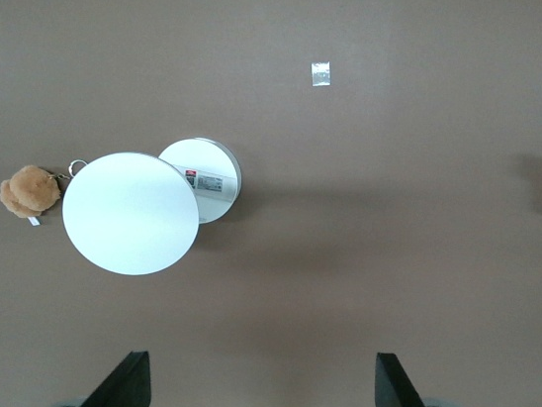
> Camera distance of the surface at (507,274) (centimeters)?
approximately 56.4 cm
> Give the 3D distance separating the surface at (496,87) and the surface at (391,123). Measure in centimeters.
approximately 14.7 cm
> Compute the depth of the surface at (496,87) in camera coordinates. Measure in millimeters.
approximately 507 mm
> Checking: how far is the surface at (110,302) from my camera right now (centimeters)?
approximately 61.4 cm
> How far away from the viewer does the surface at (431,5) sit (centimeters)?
approximately 49.0 cm
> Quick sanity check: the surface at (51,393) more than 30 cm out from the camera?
yes
